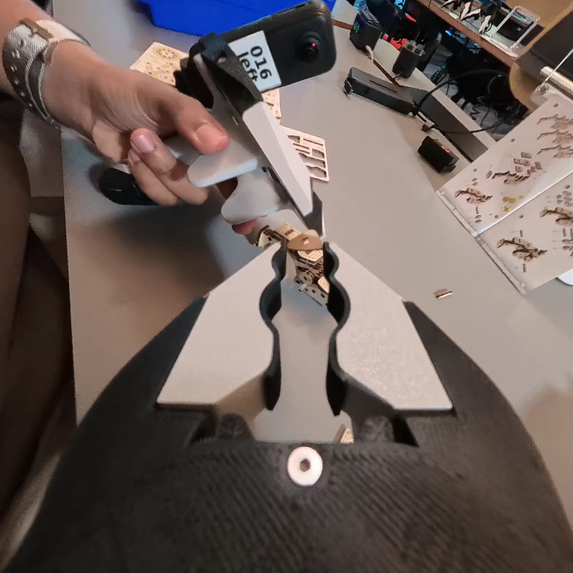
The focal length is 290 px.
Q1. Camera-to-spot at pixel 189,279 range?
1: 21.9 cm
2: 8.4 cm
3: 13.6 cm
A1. 1

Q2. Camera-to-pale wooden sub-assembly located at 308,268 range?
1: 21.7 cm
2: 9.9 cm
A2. 1

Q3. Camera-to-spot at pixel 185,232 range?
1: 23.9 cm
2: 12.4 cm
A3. 1

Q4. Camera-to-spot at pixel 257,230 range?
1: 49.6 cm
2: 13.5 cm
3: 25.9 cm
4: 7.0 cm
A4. 3

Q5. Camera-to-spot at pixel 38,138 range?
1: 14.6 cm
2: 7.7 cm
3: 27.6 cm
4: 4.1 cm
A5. 3

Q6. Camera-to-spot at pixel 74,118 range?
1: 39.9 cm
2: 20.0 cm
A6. 2

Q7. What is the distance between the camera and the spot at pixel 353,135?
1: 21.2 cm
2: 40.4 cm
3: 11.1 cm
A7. 2

